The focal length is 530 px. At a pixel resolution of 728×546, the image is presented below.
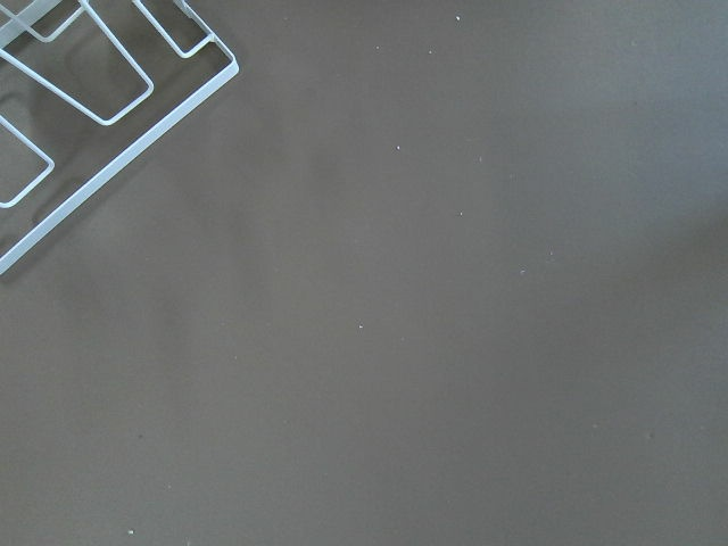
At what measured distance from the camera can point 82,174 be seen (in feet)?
1.22

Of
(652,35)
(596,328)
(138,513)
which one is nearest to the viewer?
(138,513)

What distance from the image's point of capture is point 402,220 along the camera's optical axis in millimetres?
377

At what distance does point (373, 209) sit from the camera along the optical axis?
0.38m

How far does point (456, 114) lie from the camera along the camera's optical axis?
1.274 feet

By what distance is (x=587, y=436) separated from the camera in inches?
14.39

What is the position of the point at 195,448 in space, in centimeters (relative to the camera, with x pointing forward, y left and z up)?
(35.3, 11.3, -11.5)

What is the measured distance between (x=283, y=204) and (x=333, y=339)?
0.10 meters

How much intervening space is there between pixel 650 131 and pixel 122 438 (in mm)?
434

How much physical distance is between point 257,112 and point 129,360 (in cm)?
19.5

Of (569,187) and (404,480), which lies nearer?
(404,480)

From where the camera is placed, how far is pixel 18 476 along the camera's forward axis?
346 mm

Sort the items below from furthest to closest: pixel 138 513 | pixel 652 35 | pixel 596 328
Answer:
pixel 652 35, pixel 596 328, pixel 138 513

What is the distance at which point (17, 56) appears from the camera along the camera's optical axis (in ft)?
1.24

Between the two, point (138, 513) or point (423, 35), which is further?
point (423, 35)

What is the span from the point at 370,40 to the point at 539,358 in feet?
0.86

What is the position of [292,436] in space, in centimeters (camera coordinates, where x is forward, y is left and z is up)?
(35.7, 4.8, -10.8)

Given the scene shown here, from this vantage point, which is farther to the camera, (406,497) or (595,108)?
(595,108)

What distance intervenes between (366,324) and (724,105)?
1.041 feet

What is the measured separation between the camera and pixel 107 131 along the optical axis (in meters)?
0.38

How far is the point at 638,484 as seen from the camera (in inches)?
14.30

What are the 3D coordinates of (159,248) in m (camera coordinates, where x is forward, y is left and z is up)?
(0.368, 0.142, 0.019)

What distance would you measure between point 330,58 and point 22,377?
1.011 ft
